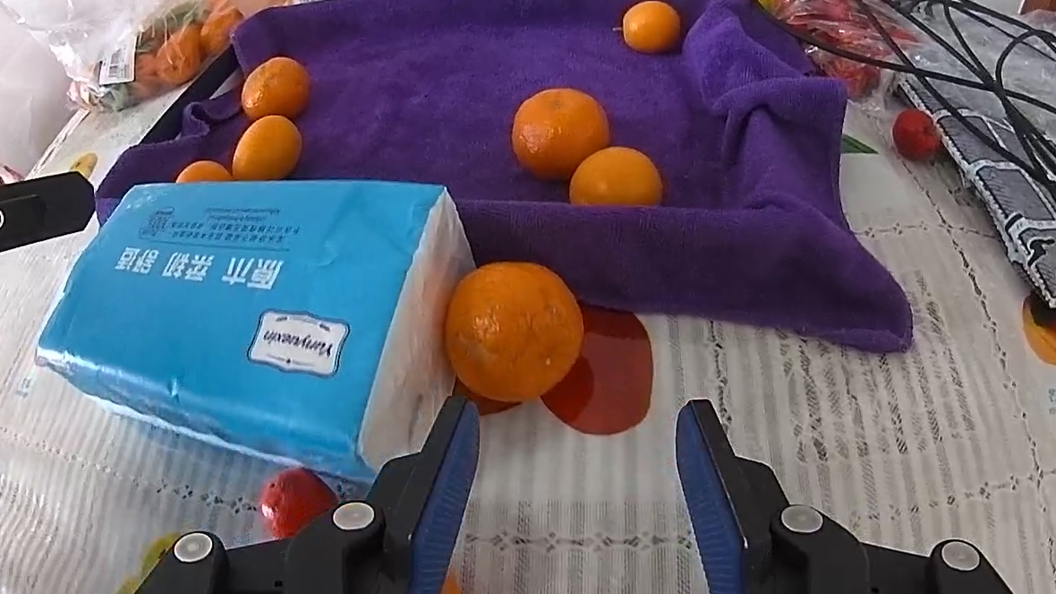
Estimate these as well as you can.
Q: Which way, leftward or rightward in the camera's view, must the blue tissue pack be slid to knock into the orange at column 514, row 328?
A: rightward
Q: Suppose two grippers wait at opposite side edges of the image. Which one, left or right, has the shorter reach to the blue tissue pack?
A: left
